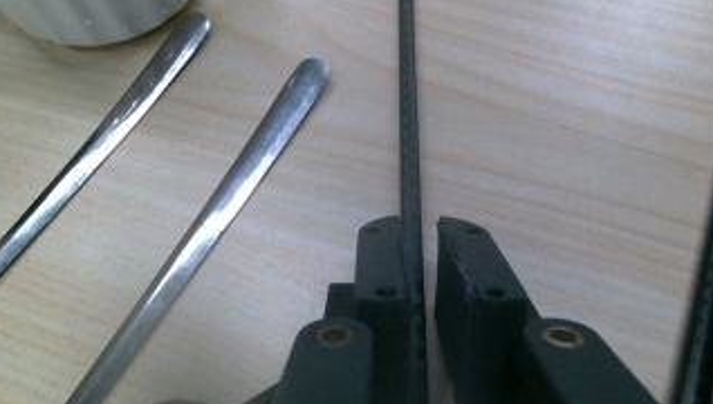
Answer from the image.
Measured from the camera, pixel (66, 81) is 14.9 cm away.
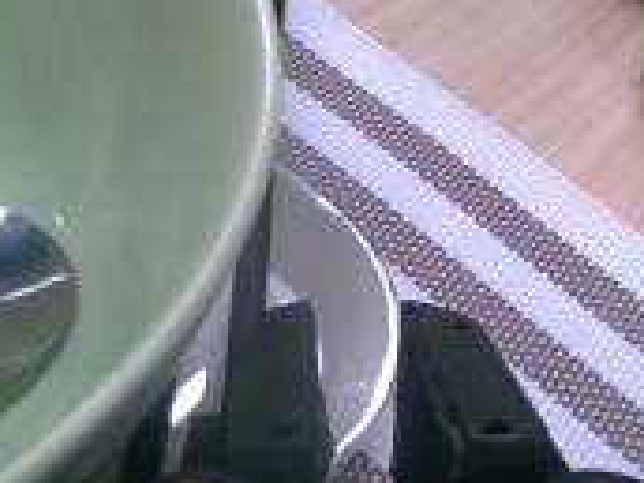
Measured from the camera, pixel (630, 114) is 20.3 cm away.
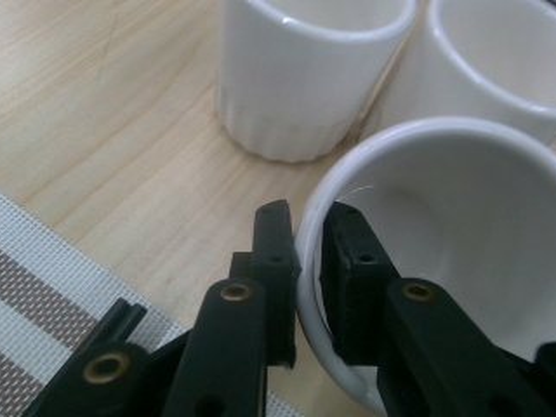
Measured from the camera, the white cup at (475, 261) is 13.4 cm away.
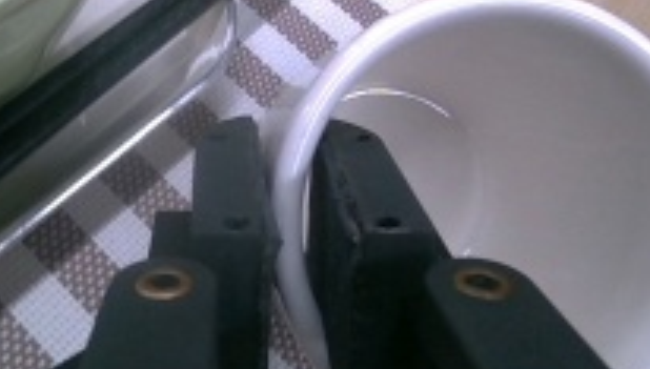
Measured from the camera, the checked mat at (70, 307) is 13.8 cm away.
